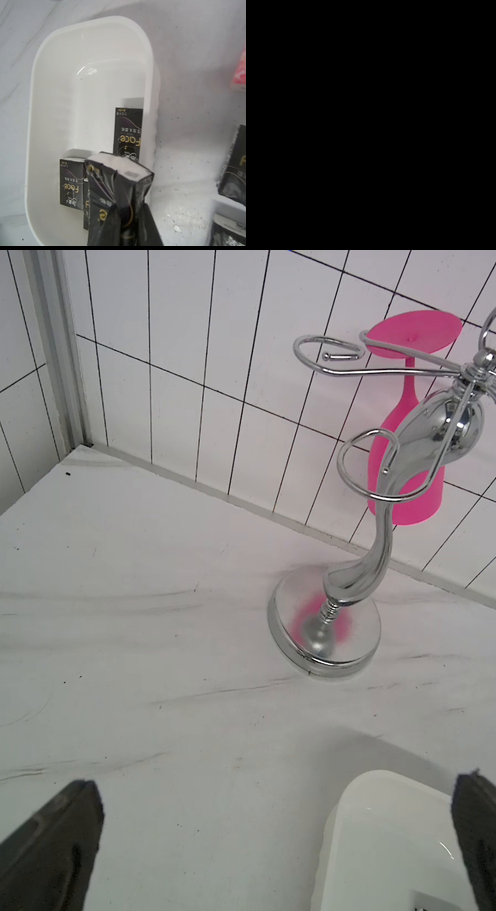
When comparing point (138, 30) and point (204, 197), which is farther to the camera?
point (204, 197)

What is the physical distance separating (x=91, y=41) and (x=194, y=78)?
0.128 metres

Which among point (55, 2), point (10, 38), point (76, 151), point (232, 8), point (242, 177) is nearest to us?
point (242, 177)

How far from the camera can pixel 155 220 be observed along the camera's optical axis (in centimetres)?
19.3

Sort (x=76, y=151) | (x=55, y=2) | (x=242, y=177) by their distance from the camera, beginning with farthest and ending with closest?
(x=55, y=2) > (x=76, y=151) > (x=242, y=177)

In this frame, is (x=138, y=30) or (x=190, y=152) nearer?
(x=138, y=30)

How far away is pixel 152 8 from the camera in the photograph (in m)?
0.194

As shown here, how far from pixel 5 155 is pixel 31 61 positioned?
0.660 feet

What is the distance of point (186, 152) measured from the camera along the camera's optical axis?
0.174 meters

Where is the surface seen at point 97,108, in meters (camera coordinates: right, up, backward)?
(-0.036, 0.020, -0.234)

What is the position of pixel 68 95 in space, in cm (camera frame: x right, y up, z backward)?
(-8.4, 3.9, -25.3)

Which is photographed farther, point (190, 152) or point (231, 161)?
point (190, 152)

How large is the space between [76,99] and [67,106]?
0.018 m

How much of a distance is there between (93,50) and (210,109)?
162mm

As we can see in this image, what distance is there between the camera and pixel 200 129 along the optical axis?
0.550 feet

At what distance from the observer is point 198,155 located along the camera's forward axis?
168mm

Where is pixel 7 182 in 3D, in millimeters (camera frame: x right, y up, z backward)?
(-253, -123, -361)

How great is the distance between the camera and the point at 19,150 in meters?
0.338

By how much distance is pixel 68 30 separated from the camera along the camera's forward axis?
0.176 meters

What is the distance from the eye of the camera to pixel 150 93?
13.4 centimetres

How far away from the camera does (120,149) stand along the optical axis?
7.48 inches

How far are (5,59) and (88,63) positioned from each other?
24.9 centimetres

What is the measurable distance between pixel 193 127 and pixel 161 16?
129 millimetres
